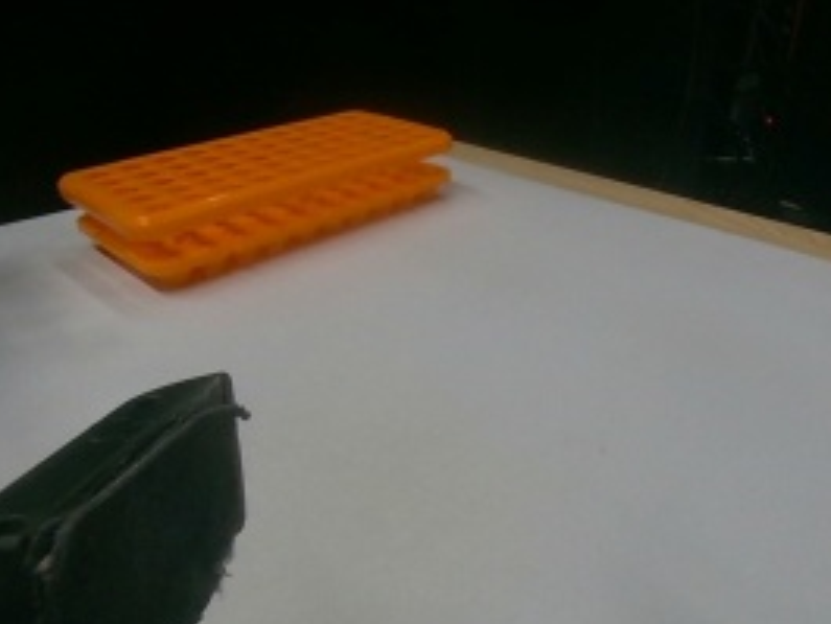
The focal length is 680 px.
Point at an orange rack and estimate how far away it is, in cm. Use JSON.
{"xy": [199, 208], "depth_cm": 39.0}
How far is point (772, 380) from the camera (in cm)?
31.6
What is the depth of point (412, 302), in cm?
38.8
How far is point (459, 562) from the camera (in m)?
0.23
